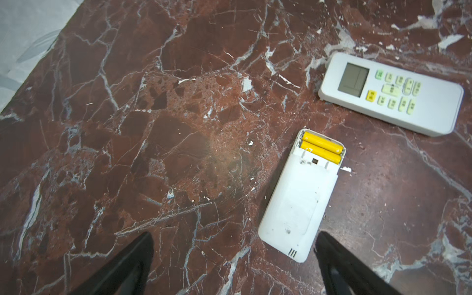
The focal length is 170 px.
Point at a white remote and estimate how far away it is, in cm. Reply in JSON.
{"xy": [413, 100], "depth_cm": 17.5}
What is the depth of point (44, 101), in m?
0.287
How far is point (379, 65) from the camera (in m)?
0.188
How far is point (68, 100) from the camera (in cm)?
27.9
